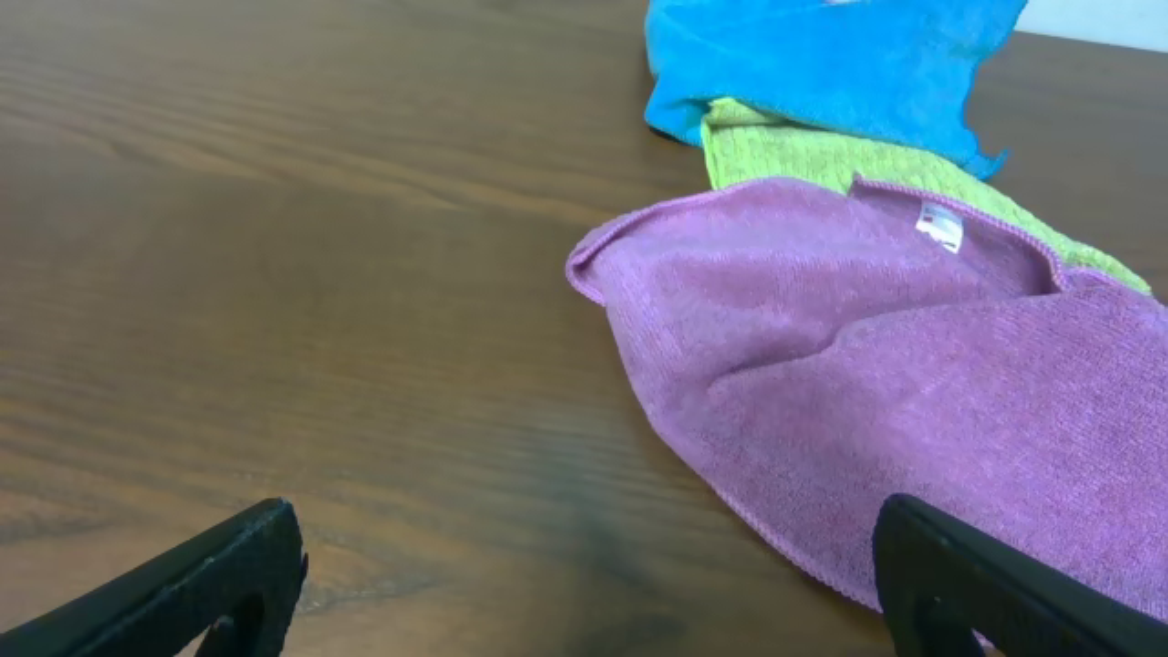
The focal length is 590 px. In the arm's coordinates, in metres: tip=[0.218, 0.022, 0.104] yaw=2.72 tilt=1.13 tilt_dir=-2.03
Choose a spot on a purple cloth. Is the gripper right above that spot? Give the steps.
Purple cloth: at (865, 365)
Going straight down, the gripper lands: below the picture
Gap right in the picture: about 0.118 m
Gap up in the picture: about 0.104 m
Picture right, in the arm's axes = (cos(yaw), sin(yaw)) = (cos(2.72), sin(2.72)) = (-0.912, 0.409)
Picture up, in the arm's axes = (-sin(yaw), cos(yaw)) = (-0.409, -0.912)
Move = gap right * picture right + gap up * picture up = 0.118 * (-0.912, 0.409) + 0.104 * (-0.409, -0.912) = (-0.150, -0.047) m
Target = tip + move = (0.218, 0.022) + (-0.150, -0.047) = (0.068, -0.025) m
Length of the move = sqrt((-0.150)^2 + (-0.047)^2) = 0.157 m
Lined up (within 0.02 m)? 0.157 >= 0.02, so no
